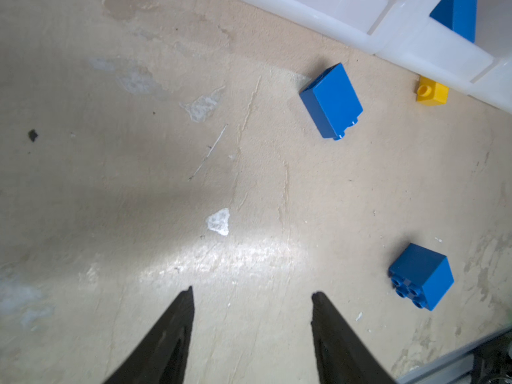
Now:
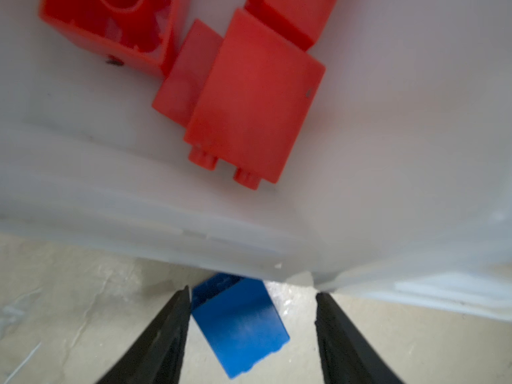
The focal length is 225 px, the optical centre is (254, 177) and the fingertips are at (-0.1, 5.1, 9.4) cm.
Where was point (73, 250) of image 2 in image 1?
[239, 61]
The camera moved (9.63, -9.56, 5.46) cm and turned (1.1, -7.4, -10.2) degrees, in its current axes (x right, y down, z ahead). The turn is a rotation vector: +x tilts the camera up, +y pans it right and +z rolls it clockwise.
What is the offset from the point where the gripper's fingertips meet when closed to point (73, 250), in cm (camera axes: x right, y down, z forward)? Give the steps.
Same point in image 1: (239, 61)
Lens distortion: small
Corrected for the turn = (239, 61) rotated by (-1.1, 7.4, 10.2) degrees = (288, 68)
Shift in x = 288 − 73 = 215 px
Pixels from centre = 288 − 254 = 34 px
Depth = (focal length × move right − pixels from centre × move ahead) ÷ shift = (225 × 9.63 − 34 × 5.46) ÷ 215 = (2166.75 − 185.64) ÷ 215 = 1981.11 ÷ 215 = 9.2 cm
Right of the camera ≈ -7.4 cm
Down from the camera ≈ 2.8 cm
Offset = (right, down, depth) − fingertips = (-7.4, 2.8, 9.2) − (-0.1, 5.1, 9.4) = (-7.3, -2.3, -0.2) cm
Between the fingers? no
